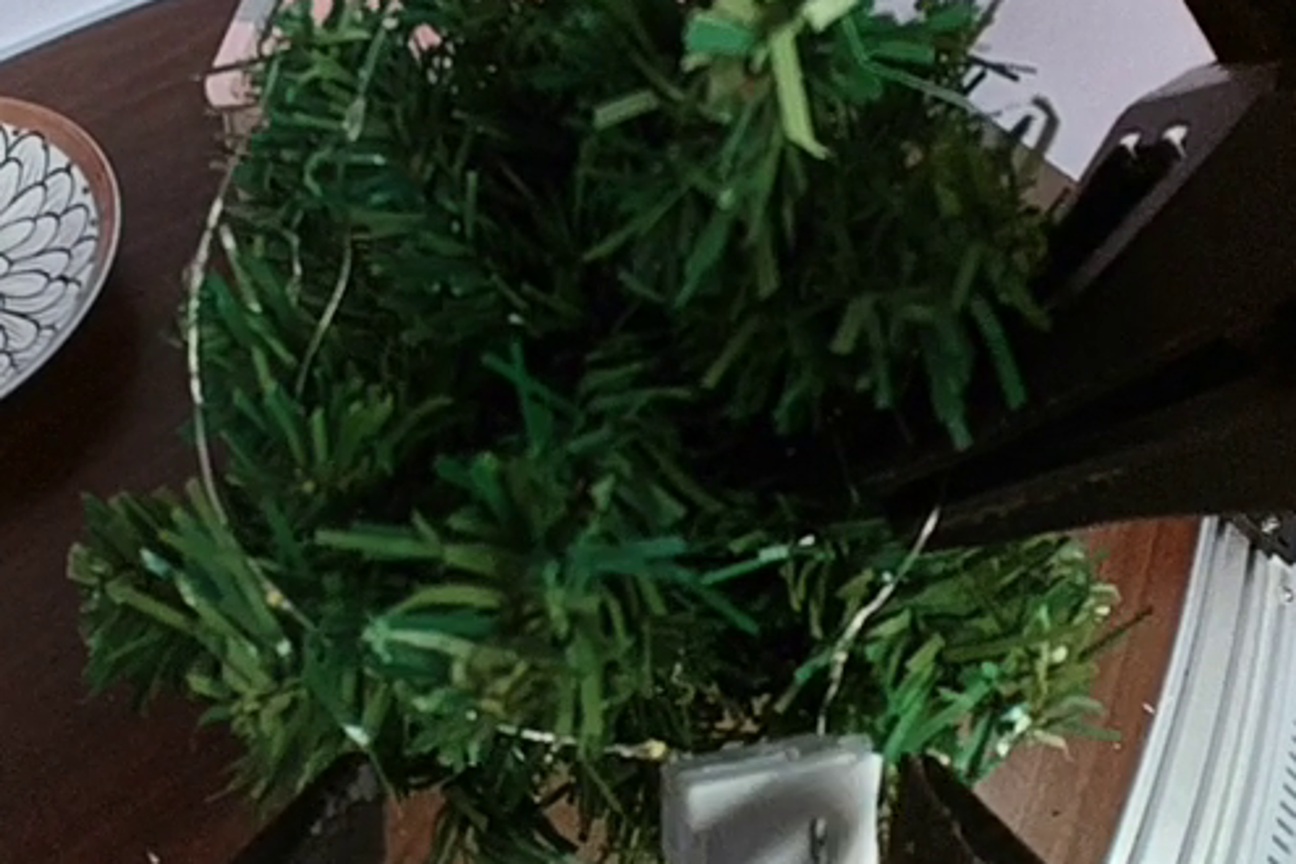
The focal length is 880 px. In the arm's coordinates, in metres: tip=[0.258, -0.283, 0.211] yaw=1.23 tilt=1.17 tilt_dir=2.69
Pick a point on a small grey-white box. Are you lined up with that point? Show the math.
Small grey-white box: at (776, 823)
Going straight down, the gripper lands at: (641, 805)
Error right in the picture ≈ 0.015 m
Error up in the picture ≈ -0.002 m
Picture right, in the arm's axes = (cos(yaw), sin(yaw)) = (cos(1.23), sin(1.23)) = (0.334, 0.942)
Picture up, in the arm's axes = (-sin(yaw), cos(yaw)) = (-0.942, 0.334)
Move = error right × picture right + error up × picture up = 0.015 × (0.334, 0.942) + (-0.002) × (-0.942, 0.334) = (0.007, 0.013) m
Goal = tip + move = (0.258, -0.283) + (0.007, 0.013) = (0.265, -0.270) m
Distance to move = √(0.007² + 0.013²) = 0.015 m
Lined up (within 0.02 m)? 0.015 < 0.02, so yes
